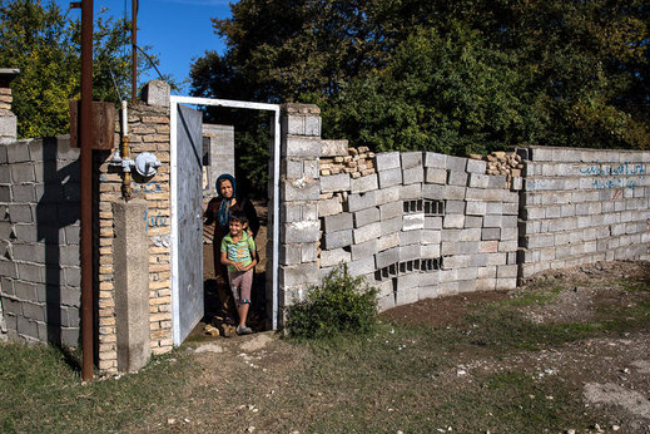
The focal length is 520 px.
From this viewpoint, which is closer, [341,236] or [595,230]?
[341,236]

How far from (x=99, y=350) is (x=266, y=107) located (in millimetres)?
3122

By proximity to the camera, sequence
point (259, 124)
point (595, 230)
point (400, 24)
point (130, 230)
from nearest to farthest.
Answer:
point (130, 230) → point (595, 230) → point (400, 24) → point (259, 124)

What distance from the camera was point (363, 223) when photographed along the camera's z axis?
22.3 feet

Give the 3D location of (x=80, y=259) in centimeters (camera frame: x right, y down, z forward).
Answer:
(-241, 42, 514)

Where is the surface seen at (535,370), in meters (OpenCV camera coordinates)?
(2.18, 1.59, 5.25)

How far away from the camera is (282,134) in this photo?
20.1ft

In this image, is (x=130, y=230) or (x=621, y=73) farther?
(x=621, y=73)

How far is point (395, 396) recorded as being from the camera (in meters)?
4.70

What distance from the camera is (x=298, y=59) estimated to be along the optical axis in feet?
58.3

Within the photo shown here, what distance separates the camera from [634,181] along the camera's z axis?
416 inches

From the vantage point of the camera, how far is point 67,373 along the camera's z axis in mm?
5039

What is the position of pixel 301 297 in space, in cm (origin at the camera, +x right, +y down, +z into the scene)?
(-29, 98, 621)

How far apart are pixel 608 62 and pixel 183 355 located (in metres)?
19.8

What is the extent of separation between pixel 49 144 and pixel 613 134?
12.7m

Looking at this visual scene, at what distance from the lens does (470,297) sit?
26.3 ft

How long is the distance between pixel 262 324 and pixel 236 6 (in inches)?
800

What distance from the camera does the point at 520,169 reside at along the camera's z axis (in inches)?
339

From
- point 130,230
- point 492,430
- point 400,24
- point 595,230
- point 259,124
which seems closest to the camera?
point 492,430

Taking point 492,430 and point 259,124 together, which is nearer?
point 492,430

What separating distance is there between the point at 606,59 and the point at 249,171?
530 inches

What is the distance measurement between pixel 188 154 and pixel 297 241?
5.29 ft

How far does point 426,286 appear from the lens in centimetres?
775
